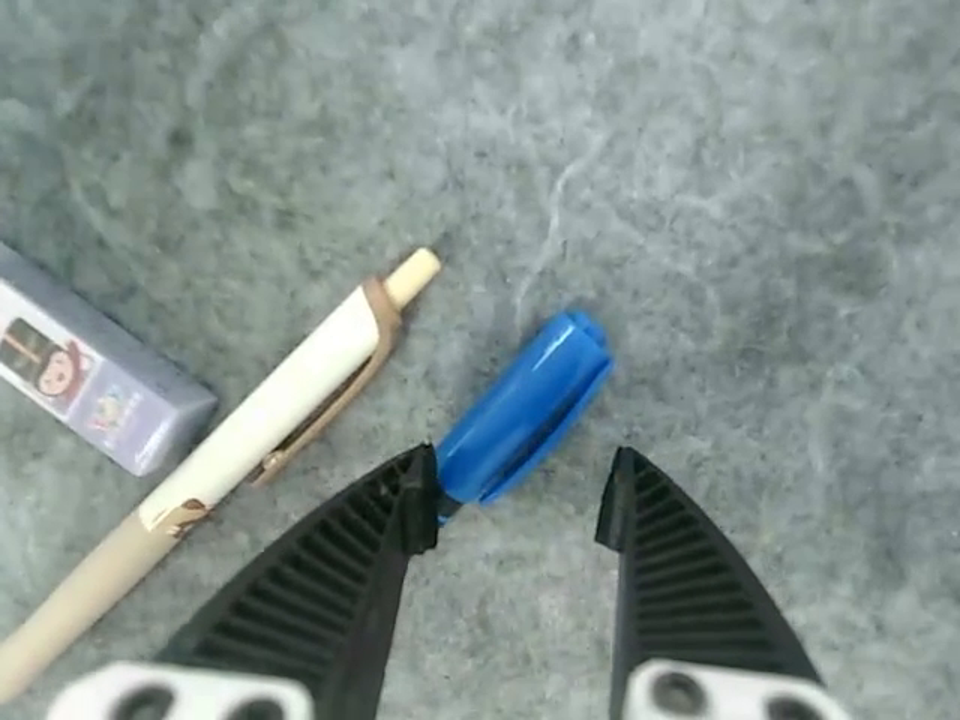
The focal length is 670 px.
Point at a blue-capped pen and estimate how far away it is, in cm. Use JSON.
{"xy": [525, 404], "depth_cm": 12.2}
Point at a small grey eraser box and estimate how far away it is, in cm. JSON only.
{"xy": [89, 383], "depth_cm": 13.1}
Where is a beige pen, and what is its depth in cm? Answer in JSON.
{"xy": [269, 434], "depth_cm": 13.1}
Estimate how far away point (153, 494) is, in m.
0.137
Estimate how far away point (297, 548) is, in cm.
10.3
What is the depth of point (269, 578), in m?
0.096
